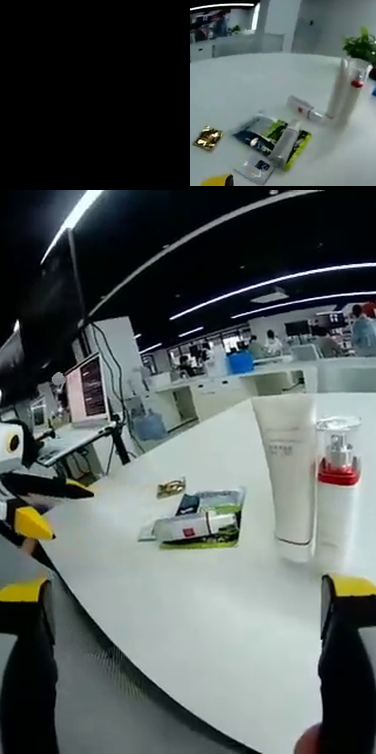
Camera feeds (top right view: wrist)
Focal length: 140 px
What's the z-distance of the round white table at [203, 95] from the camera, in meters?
0.438 m
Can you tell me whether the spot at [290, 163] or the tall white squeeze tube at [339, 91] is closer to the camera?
the spot at [290, 163]
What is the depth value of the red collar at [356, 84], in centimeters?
30.1 cm
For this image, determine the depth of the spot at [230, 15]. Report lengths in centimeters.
445.1 cm
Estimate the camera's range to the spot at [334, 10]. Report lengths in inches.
95.3 in
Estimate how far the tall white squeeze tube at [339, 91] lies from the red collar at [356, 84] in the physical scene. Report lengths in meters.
0.057 m
